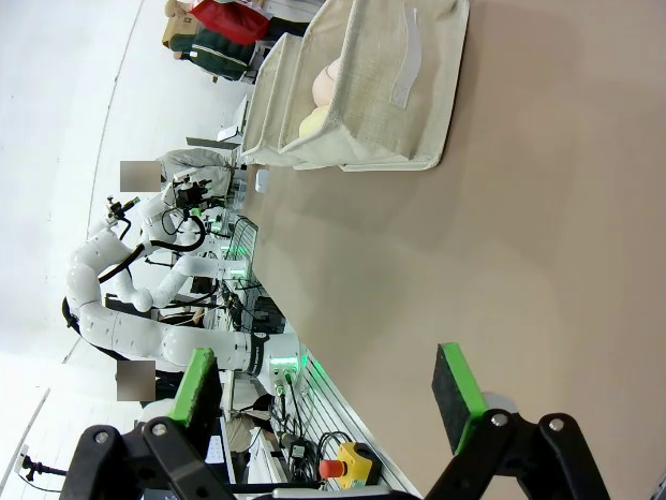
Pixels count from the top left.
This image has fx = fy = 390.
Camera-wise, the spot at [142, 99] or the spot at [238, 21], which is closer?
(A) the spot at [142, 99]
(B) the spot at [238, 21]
B

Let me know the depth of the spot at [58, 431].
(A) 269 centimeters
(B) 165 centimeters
A

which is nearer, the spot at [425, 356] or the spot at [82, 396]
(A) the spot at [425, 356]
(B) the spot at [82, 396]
A

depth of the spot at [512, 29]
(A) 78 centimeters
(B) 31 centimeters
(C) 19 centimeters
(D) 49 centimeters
B

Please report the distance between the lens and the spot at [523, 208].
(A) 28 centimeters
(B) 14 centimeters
A

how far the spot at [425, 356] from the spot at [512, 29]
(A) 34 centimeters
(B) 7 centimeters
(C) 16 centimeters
A

